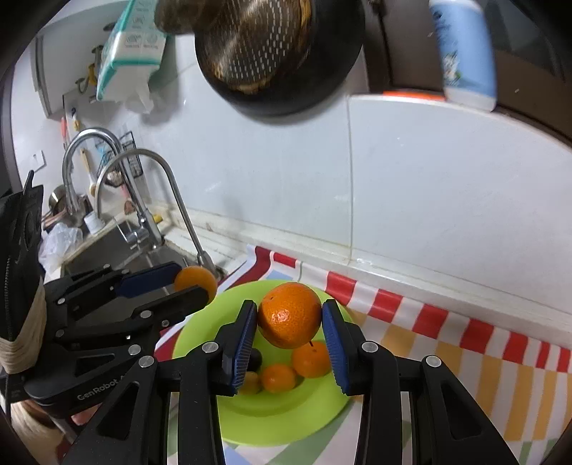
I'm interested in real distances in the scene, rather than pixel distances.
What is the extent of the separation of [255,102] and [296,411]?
319 mm

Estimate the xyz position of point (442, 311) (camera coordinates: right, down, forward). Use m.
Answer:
(0.188, 0.080, 0.214)

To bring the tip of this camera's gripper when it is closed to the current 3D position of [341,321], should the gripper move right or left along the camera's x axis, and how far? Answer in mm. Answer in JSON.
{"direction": "right", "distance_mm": 23}

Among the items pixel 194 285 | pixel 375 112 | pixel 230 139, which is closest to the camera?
pixel 194 285

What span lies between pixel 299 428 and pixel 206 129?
1.357ft

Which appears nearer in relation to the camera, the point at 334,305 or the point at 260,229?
the point at 334,305

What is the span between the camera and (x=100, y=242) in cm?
65.6

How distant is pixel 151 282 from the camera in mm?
147

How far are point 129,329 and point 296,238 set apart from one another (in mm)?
264

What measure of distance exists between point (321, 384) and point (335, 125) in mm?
262

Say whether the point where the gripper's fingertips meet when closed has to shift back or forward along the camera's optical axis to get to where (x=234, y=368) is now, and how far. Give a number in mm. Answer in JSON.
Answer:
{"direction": "back", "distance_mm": 60}

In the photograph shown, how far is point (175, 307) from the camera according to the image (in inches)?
4.75

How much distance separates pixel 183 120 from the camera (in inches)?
12.77

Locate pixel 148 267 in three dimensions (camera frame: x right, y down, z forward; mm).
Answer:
(-348, 51, 467)

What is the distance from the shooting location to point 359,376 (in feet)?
0.218

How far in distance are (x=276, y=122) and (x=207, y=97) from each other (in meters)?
0.139

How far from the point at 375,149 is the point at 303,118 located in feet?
0.283

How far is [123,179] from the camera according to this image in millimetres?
399

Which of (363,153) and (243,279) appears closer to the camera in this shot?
(363,153)

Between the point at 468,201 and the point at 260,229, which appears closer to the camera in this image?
the point at 468,201

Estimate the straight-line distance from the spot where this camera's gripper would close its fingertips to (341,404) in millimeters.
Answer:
121

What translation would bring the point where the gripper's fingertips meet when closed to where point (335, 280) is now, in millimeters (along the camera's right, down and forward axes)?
(61, 10, 163)

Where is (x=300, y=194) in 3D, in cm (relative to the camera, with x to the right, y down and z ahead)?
(1.4, -6.8, 28.0)

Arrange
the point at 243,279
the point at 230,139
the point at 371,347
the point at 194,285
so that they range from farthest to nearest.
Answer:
1. the point at 243,279
2. the point at 230,139
3. the point at 194,285
4. the point at 371,347

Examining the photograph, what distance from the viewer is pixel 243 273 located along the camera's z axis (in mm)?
360

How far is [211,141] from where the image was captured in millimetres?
316

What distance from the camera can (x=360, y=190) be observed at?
227mm
